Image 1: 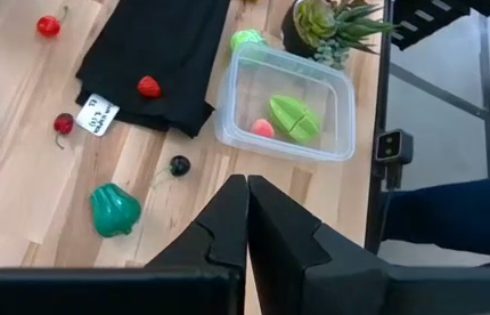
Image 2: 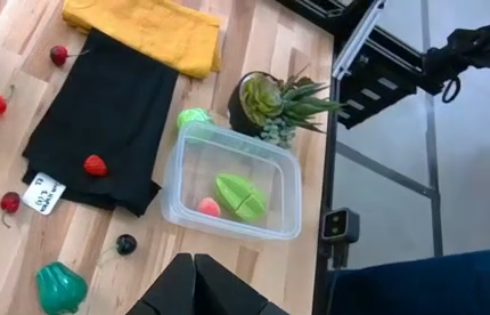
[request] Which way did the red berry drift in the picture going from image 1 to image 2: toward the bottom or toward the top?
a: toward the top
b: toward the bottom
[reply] b
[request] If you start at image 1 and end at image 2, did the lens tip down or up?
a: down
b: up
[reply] b
